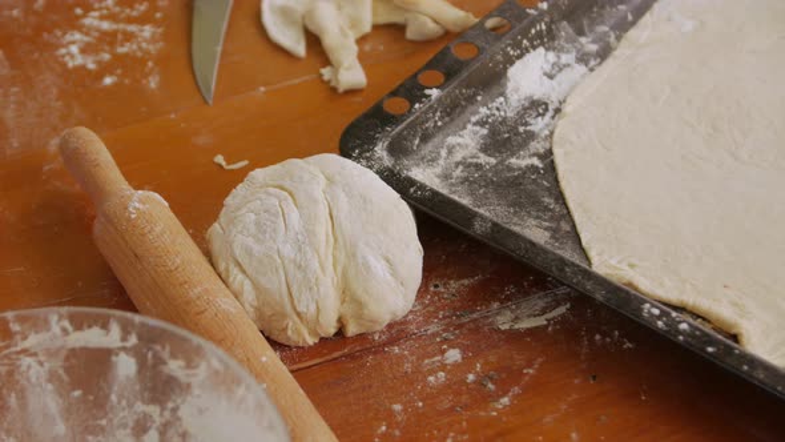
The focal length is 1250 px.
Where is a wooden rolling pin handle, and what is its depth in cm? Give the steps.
Position in the image: (92, 165)
Edges: (67, 131), (113, 195)
Size in pixels = √((113 − 67)² + (195 − 131)²) = 79 px
Real size ≈ 6.0 cm
Depth = focal length × real size ÷ size in pixels = 1250 × 6.0 ÷ 79 = 94.9 cm
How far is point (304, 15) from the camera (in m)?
1.20
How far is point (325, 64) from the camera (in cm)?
117.1
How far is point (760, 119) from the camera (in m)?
1.04
